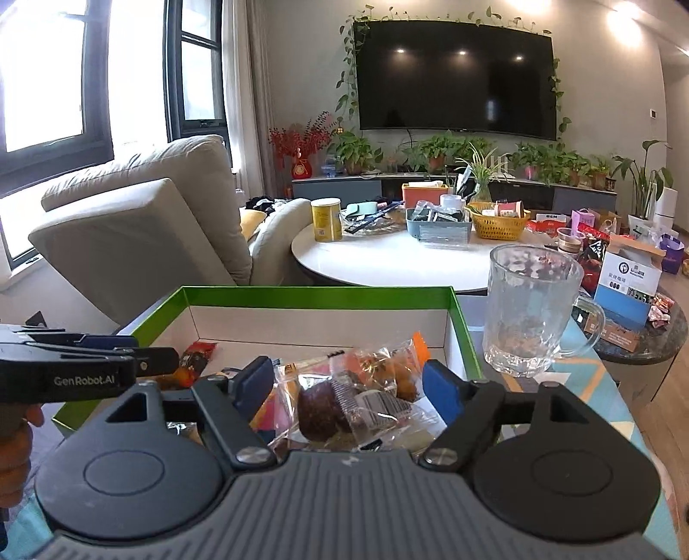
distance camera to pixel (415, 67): 194.5cm
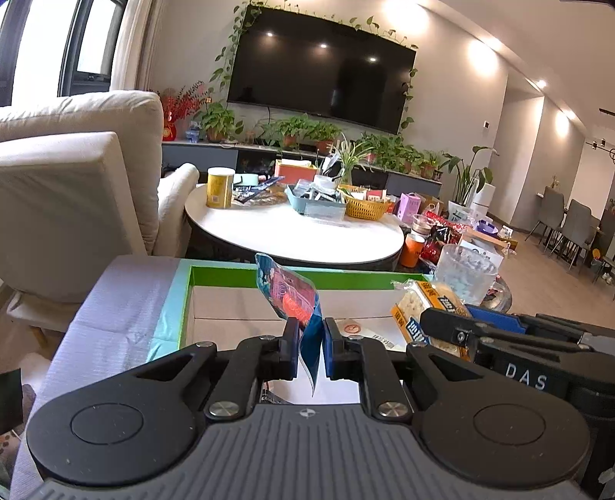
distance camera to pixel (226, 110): 203.7cm
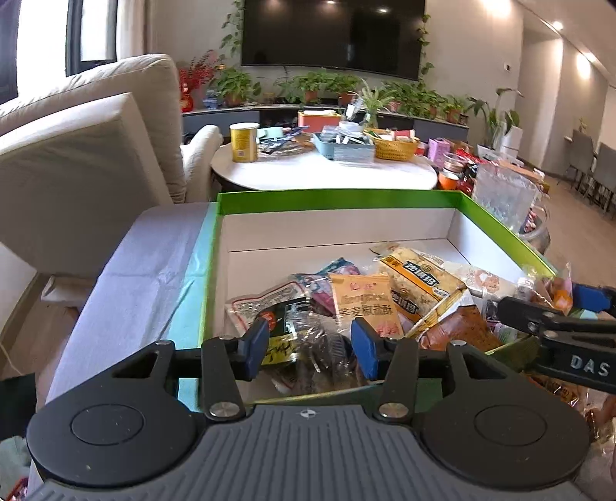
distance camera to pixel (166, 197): 54.9cm
